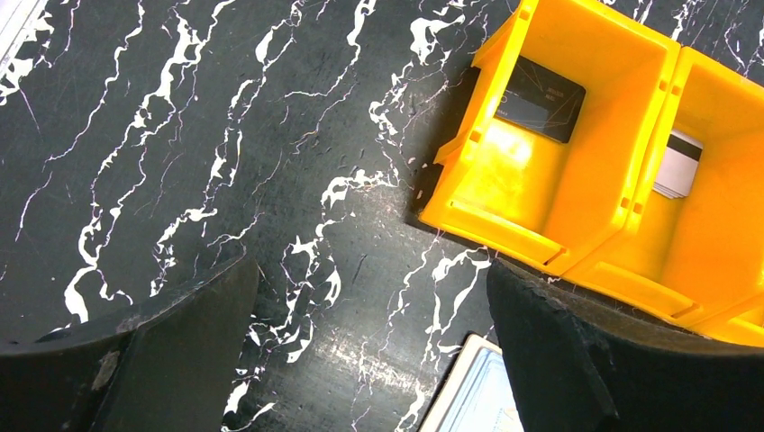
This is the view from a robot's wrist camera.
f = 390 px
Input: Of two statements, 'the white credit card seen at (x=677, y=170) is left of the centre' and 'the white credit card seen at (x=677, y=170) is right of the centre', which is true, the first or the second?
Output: the second
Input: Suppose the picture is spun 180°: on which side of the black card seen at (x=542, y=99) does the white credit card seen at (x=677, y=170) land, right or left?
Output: left
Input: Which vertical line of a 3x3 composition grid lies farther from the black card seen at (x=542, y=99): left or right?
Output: left
